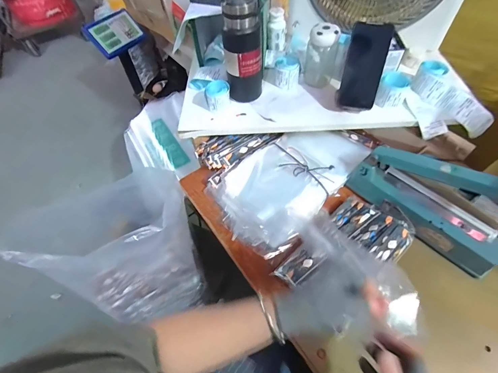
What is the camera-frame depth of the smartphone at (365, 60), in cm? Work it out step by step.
Edges: (375, 24), (351, 109)
Real size across the line of sight ≈ 18.6 cm
Size in the image = √((375 − 351)² + (109 − 24)²) = 88 px
Focal length ≈ 270 px
Depth = focal length × real size / size in the image = 270 × 18.6 / 88 = 57.1 cm
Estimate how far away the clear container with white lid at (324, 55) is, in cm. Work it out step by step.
Edges: (326, 22), (314, 87)
Real size across the line of sight ≈ 16.0 cm
Size in the image = √((326 − 314)² + (87 − 22)²) = 66 px
Depth = focal length × real size / size in the image = 270 × 16.0 / 66 = 65.5 cm
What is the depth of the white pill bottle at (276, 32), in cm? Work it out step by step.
Edges: (276, 6), (276, 51)
Real size across the line of sight ≈ 11.8 cm
Size in the image = 51 − 6 = 45 px
Depth = focal length × real size / size in the image = 270 × 11.8 / 45 = 70.8 cm
